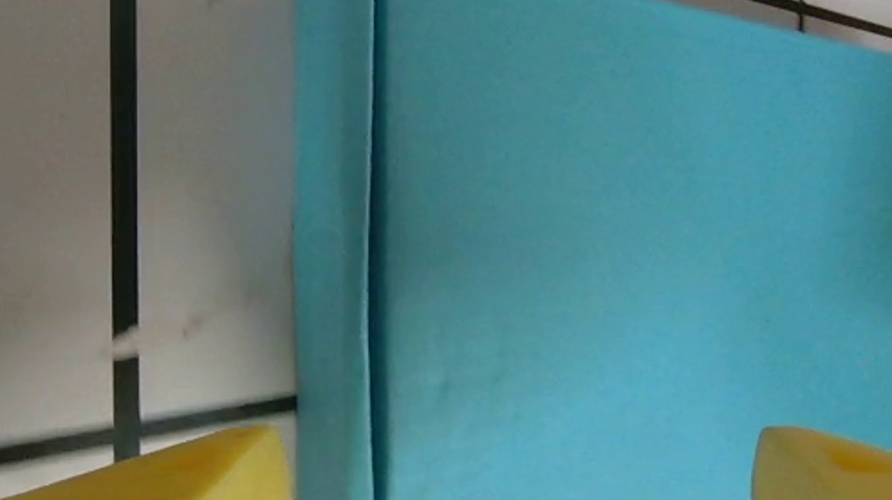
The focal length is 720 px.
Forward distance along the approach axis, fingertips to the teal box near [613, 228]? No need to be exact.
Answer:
about 6cm
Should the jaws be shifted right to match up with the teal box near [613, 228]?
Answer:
yes
